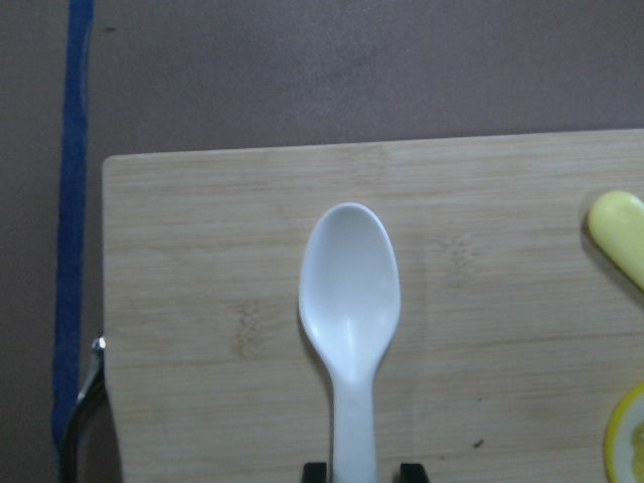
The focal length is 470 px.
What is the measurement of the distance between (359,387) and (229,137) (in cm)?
10.3

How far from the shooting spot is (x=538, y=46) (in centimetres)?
18.4

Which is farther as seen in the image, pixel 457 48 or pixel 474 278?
pixel 457 48

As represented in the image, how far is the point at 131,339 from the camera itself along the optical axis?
0.516ft

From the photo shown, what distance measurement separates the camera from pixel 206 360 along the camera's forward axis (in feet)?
0.515

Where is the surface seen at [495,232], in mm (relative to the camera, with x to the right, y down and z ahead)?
(61, -2, 164)

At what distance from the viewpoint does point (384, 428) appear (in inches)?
6.18

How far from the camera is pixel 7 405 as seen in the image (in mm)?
167

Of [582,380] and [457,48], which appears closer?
[582,380]

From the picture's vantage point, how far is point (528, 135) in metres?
0.168

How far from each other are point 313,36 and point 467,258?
0.104m

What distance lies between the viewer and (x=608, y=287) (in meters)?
0.162

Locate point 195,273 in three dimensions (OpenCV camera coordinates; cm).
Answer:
(-4.4, 1.1, 16.0)

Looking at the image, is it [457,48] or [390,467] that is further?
[457,48]

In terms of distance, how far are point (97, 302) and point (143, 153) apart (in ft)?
0.188

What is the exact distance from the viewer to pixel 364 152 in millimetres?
166

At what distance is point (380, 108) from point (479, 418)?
0.118m

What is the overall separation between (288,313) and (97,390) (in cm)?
7.5

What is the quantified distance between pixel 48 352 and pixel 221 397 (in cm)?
6.8

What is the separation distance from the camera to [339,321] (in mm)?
152

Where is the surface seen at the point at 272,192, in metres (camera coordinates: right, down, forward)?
(-0.018, -0.017, 0.163)
